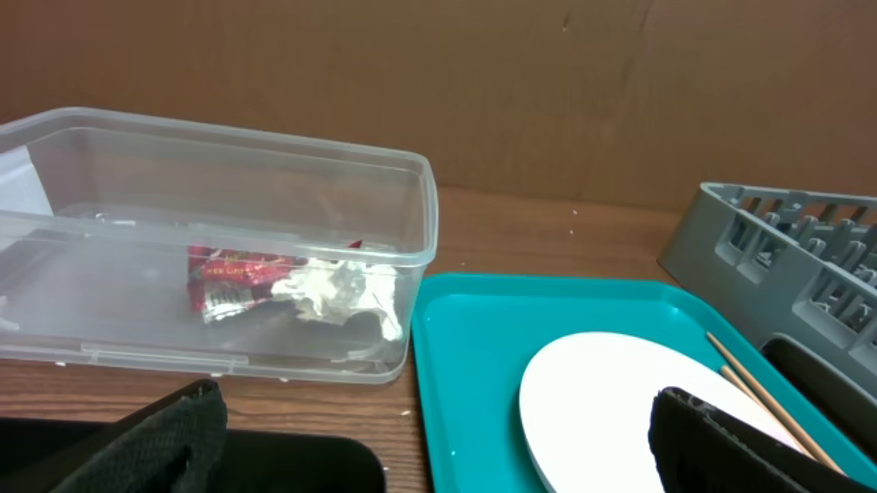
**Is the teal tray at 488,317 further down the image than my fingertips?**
No.

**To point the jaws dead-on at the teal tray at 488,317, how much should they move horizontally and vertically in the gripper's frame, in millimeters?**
Aligning the claw with the teal tray at 488,317 in the tool frame takes 42 millimeters to the right and 152 millimeters down.

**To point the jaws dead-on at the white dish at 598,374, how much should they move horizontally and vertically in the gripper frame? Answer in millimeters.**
It's 119 millimeters to the right and 160 millimeters down.

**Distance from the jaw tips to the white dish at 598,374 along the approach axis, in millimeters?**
187 millimeters in the pointing direction.

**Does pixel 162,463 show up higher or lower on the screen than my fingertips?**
Pixel 162,463 is lower in the 2D image.

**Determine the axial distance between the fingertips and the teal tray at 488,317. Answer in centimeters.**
Roughly 25.1 centimeters.

